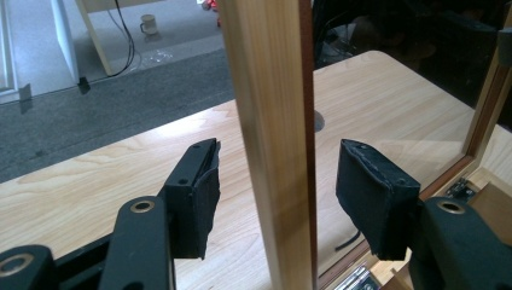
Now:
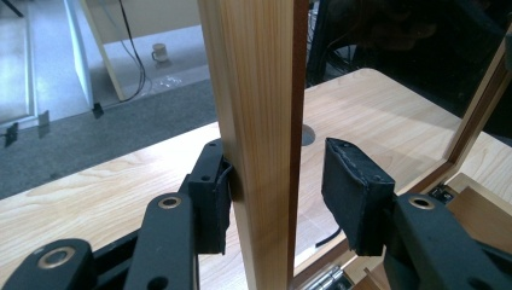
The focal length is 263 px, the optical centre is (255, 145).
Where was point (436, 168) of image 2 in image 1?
[455, 162]
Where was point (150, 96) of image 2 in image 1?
[139, 71]
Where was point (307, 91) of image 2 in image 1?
[315, 73]
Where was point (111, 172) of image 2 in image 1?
[110, 158]
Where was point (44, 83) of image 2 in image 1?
[22, 54]
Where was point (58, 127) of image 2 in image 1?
[41, 102]
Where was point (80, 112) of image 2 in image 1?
[64, 87]
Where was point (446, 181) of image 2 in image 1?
[467, 176]
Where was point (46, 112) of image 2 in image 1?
[27, 86]
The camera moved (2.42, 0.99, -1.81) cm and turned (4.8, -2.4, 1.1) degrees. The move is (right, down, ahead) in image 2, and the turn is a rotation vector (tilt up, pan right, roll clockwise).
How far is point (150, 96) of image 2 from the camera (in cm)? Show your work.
In image 1: (139, 71)
Lens distortion: small
With the camera's turn undone = (139, 71) rotated by (-4.8, 2.4, -1.1) degrees = (153, 97)
Parallax in x = 153 - 150 = 3 px, too small to triangulate
Estimated depth ≈ 152.7 cm
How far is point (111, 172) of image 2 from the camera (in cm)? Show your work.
In image 1: (110, 158)
Lens distortion: small
With the camera's turn undone = (110, 158) rotated by (-4.8, 2.4, -1.1) degrees = (123, 182)
Parallax in x = 123 - 111 = 12 px
Pixels from centre = 123 - 255 = -132 px
Depth = (focal length × move right - pixels from centre × move ahead) / parallax = (263 × 2.42 - (-132) × (-1.81)) / 12 = (636.46 - 238.92) / 12 = 397.54 / 12 = 33.1 cm
